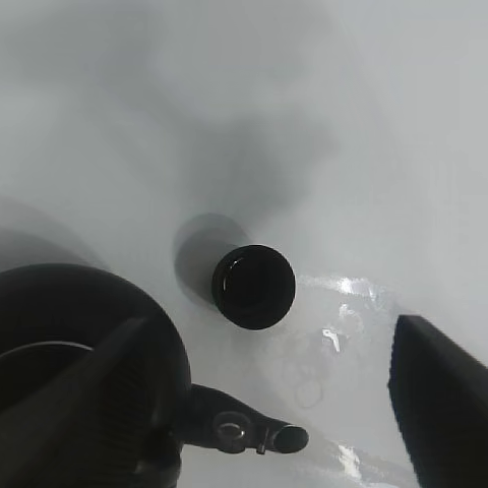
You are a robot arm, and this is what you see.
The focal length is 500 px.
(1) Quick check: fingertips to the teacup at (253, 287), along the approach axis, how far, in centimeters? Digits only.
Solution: 17.0
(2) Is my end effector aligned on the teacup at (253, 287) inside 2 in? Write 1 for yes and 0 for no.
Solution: 0
